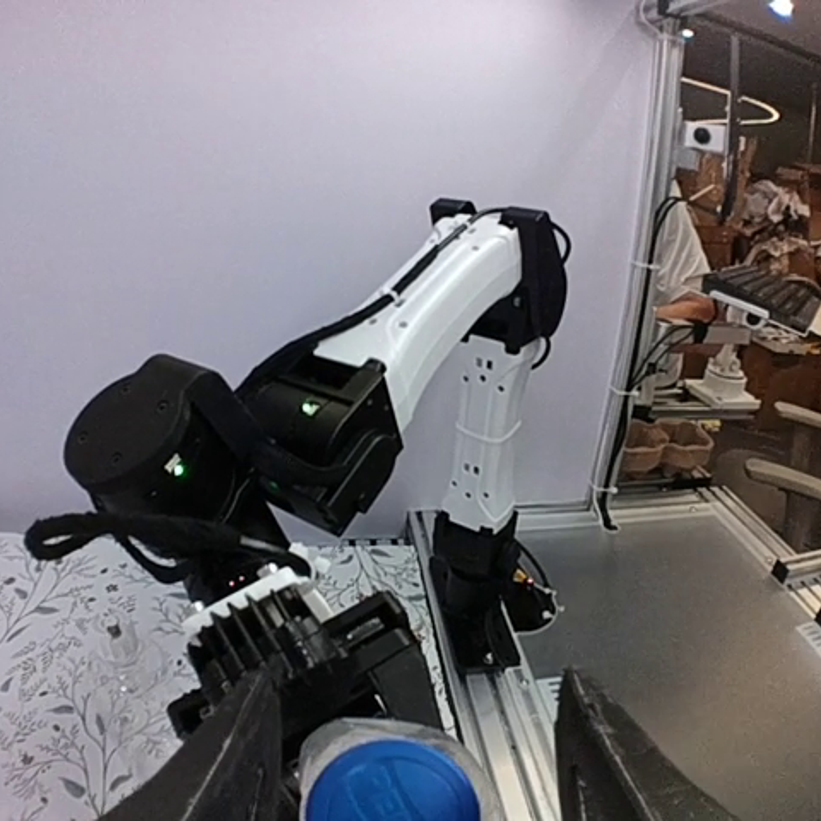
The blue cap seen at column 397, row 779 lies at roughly 8 centimetres from the camera.
